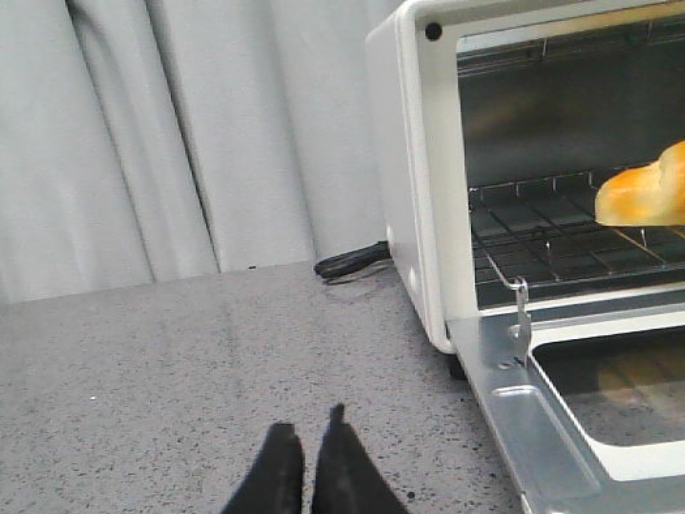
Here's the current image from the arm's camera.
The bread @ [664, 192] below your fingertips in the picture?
no
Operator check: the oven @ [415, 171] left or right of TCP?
right
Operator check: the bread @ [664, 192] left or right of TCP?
right
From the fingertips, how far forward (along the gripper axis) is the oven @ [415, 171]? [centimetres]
around 21.9 cm
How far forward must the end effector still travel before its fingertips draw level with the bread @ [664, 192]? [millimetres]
around 209 mm
